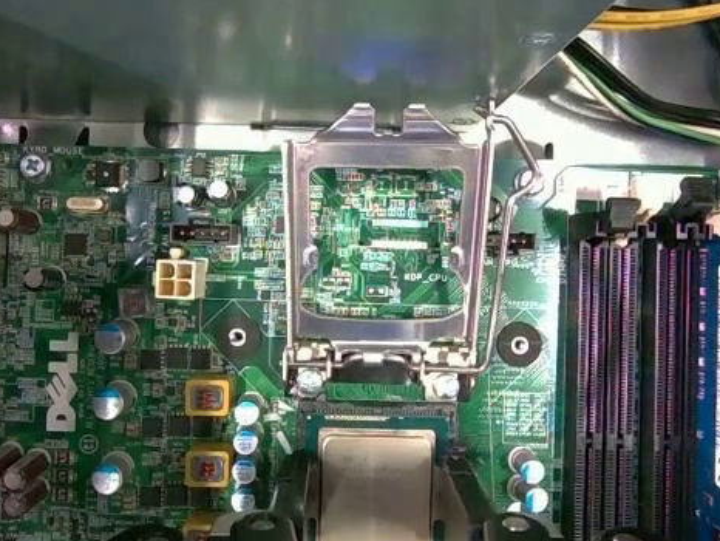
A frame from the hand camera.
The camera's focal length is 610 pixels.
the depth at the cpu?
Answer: The scene depth at the cpu is 158 mm.
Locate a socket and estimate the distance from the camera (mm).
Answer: (377, 410), 161 mm
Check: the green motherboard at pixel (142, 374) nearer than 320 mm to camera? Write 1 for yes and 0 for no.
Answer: 1
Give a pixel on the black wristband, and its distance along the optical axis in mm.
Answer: This photo doesn't show any black wristband.
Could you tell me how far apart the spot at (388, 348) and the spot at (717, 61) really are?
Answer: A straight line from the spot at (388, 348) to the spot at (717, 61) would be 127 mm long.
